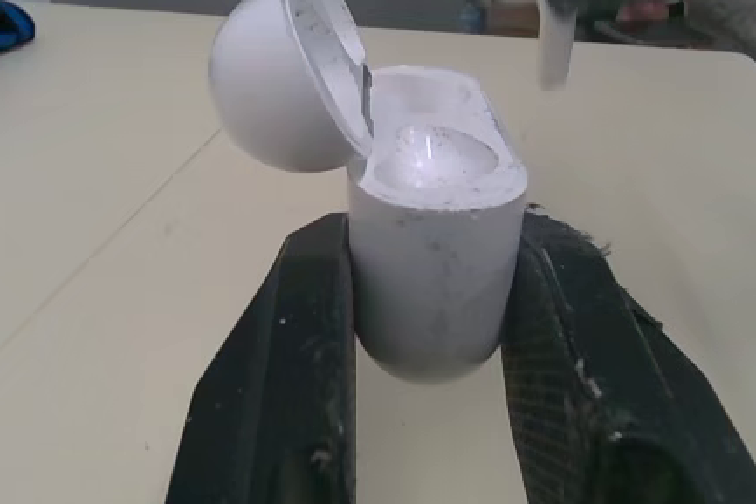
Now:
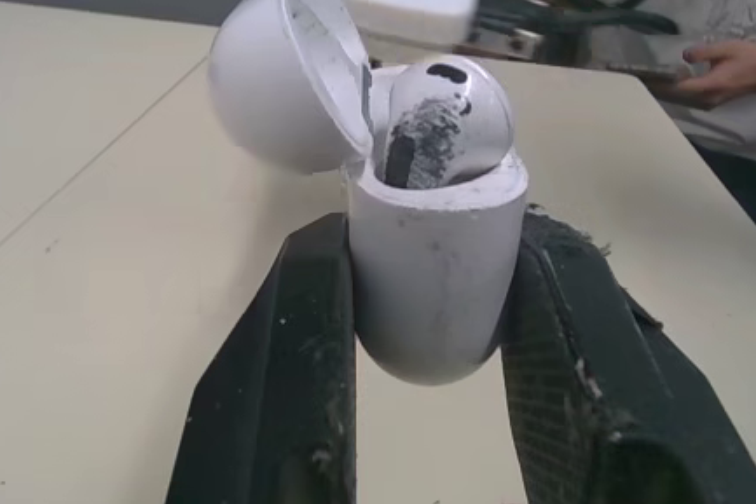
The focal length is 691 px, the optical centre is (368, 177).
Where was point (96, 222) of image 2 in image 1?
[201, 209]
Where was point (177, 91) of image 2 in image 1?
hidden
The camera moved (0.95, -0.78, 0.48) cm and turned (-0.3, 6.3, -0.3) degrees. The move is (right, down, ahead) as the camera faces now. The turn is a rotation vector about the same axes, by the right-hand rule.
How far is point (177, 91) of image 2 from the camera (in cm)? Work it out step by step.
Same point in image 1: hidden, so can't triangulate
Estimated depth ≈ 50.3 cm
